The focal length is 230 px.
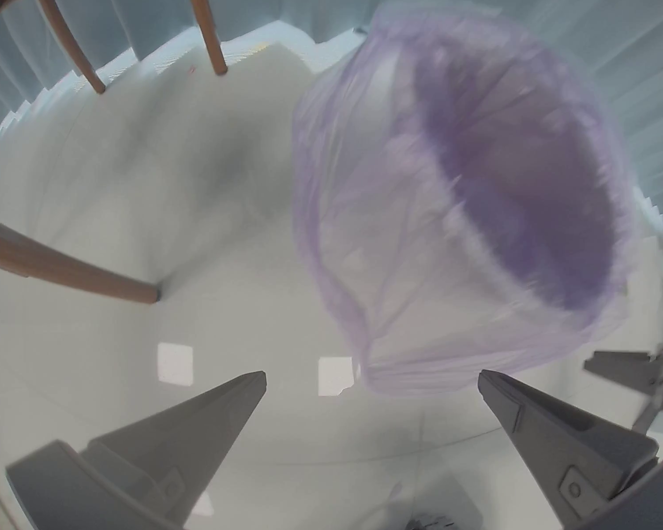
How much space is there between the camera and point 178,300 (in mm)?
288

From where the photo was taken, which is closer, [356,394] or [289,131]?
[356,394]

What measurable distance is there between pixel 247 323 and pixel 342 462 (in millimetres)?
242

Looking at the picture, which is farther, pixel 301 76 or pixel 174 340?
pixel 301 76

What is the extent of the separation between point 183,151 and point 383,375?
1.523ft

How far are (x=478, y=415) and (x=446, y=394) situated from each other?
8.7cm

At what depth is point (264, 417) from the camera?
0.27 metres

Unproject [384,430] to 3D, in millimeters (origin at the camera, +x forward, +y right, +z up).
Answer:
(277, 69, -241)

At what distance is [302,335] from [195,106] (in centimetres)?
43.5

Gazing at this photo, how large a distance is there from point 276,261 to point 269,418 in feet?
0.70

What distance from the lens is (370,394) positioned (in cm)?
28.7

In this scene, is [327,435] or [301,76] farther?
[301,76]

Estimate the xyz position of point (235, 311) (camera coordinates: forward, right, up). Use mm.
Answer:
(292, -128, -61)

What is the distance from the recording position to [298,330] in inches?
11.60

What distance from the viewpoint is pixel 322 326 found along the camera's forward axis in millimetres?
298

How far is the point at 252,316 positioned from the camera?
0.960 feet

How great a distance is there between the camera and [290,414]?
0.901 feet

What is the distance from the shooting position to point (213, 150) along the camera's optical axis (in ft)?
1.06

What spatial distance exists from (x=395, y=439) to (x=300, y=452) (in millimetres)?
138

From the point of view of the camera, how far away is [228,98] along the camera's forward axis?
34.0 cm

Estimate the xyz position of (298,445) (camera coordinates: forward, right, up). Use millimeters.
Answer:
(267, -54, -249)
